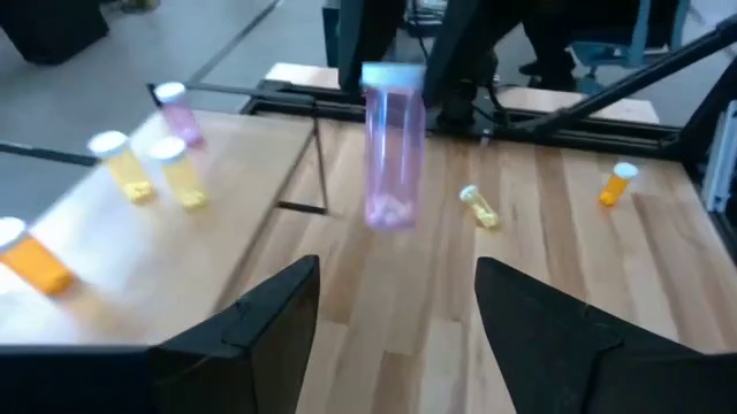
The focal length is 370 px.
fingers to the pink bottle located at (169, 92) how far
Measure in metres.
roughly 0.346m
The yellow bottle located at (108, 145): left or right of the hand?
It's left for the yellow bottle located at (108, 145).
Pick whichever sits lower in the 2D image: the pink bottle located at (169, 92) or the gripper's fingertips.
The gripper's fingertips are lower in the 2D image.
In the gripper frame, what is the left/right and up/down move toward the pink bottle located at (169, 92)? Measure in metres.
It's 0.204m to the left and 0.040m up in the gripper's frame.
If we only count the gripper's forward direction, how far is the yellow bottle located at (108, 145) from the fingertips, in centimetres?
Close to 20.5cm.
